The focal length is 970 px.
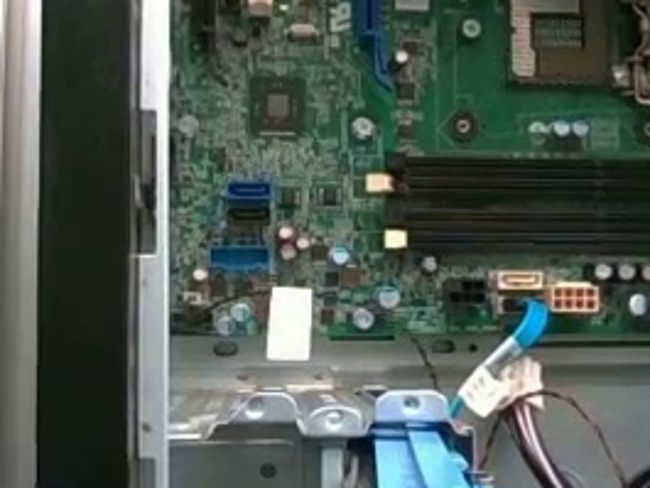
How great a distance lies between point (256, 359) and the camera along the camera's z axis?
365 mm

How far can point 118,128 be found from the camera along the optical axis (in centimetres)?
20.9

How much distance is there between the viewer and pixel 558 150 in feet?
1.240

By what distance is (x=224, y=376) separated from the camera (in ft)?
1.199

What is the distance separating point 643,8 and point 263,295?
18.7 cm

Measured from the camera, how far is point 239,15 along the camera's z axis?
1.223 feet

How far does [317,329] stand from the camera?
14.36 inches

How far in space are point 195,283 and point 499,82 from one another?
5.53 inches

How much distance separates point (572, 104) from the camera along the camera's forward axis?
380 mm

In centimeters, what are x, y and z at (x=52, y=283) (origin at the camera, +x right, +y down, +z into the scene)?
(-5.7, 0.8, 20.6)

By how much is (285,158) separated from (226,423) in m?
0.162

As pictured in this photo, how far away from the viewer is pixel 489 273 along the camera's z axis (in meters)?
0.370

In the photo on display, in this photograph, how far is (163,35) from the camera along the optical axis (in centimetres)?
22.1

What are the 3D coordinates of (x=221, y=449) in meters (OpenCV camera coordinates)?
(-0.040, 0.080, 0.375)

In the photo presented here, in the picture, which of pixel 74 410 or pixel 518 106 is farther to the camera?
pixel 518 106

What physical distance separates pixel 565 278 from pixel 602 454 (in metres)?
0.072

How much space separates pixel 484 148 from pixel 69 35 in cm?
20.3

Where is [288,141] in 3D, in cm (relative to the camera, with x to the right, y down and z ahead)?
(-1.4, -3.9, 37.0)

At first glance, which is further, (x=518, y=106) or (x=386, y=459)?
(x=518, y=106)
